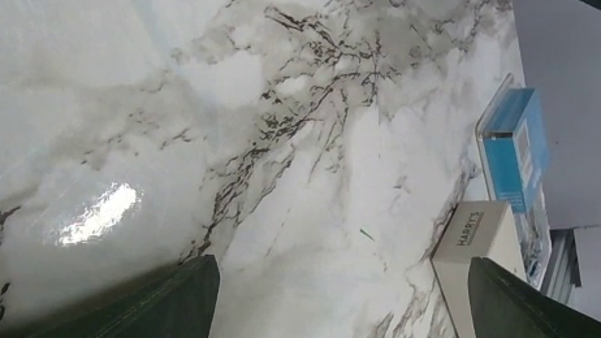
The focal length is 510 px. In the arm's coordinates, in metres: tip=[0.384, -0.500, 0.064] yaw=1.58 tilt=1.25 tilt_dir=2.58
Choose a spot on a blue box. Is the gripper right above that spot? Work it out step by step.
Blue box: at (511, 128)
Going straight down, the gripper lands at: (241, 264)
Gap right in the image ≈ 0.239 m
Gap up in the image ≈ 0.084 m
Image right, in the arm's axes = (cos(yaw), sin(yaw)) = (cos(1.58), sin(1.58)) = (-0.009, 1.000)
Image up, in the arm's axes = (-sin(yaw), cos(yaw)) = (-1.000, -0.009)
Move = gap right × image right + gap up × image up = 0.239 × (-0.009, 1.000) + 0.084 × (-1.000, -0.009) = (-0.086, 0.238) m
Target = tip + move = (0.384, -0.500) + (-0.086, 0.238) = (0.298, -0.262) m
Length of the move = √((-0.086)² + 0.238²) = 0.253 m
Lined up (within 0.02 m)? 0.253 ≥ 0.02, so no
